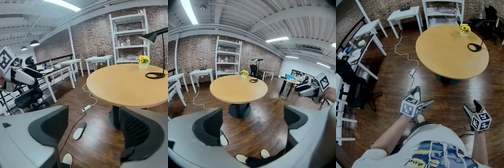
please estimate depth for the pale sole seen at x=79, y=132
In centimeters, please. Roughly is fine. About 109 centimeters.
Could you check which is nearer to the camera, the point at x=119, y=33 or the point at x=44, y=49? The point at x=119, y=33.
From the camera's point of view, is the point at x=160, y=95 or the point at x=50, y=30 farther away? The point at x=50, y=30.
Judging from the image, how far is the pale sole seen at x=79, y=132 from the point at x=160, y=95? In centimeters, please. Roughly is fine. About 115 centimeters.
